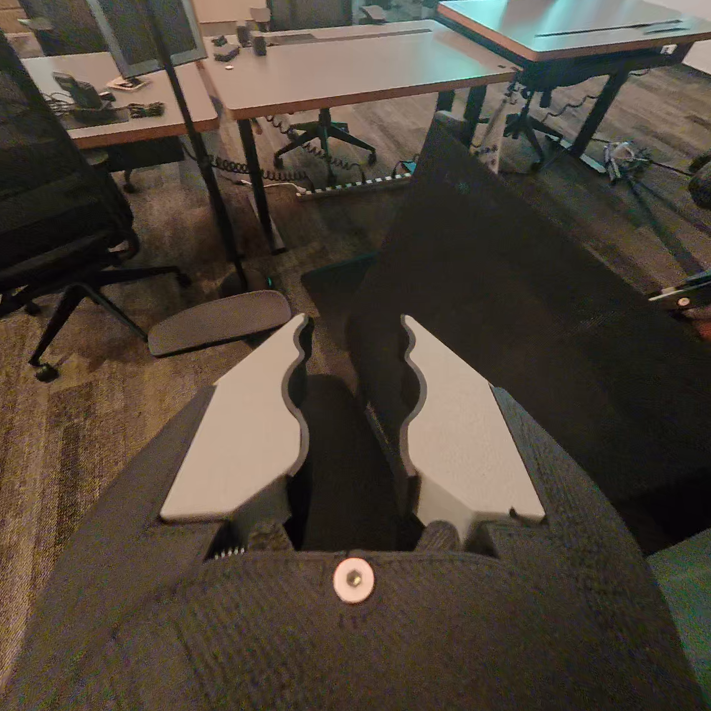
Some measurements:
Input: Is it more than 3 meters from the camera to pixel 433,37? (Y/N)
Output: N
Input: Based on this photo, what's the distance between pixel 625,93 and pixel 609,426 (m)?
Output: 4.35 meters
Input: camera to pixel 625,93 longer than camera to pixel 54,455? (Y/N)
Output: Y
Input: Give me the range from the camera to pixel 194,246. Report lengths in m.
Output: 1.73 meters
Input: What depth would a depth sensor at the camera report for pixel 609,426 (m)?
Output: 0.29 meters
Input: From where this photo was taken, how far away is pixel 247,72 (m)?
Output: 1.26 meters
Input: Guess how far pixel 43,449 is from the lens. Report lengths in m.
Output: 1.15 meters
